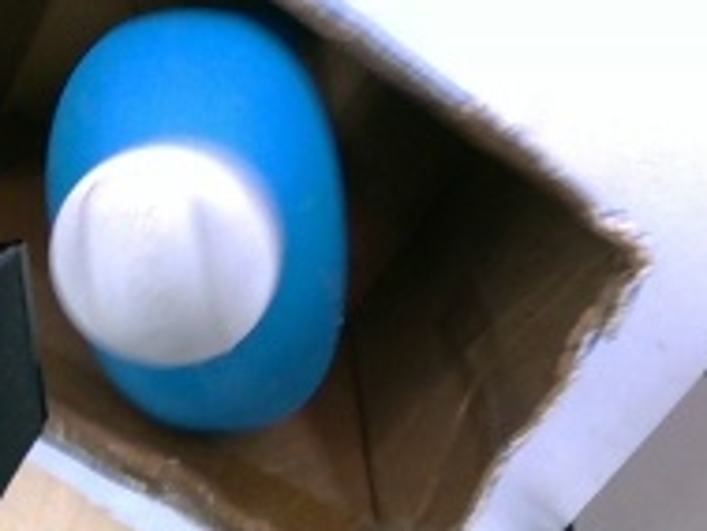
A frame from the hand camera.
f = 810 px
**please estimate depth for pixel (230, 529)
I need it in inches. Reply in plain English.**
Somewhere near 6.5 inches.

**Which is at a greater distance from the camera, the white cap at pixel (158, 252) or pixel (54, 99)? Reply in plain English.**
That would be pixel (54, 99).

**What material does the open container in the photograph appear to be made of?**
The container appears to be made of cardboard.

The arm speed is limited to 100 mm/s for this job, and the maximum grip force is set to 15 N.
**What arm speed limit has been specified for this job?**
100 mm/s

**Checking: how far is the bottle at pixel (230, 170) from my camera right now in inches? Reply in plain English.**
Depth: 4.5 inches.

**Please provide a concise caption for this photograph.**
A blue bottle with a white cap stands inside an open box, viewed from above.

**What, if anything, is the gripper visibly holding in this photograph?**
The gripper is not visibly holding anything.

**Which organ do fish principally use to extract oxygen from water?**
Fish principally use their gills to extract oxygen from water.

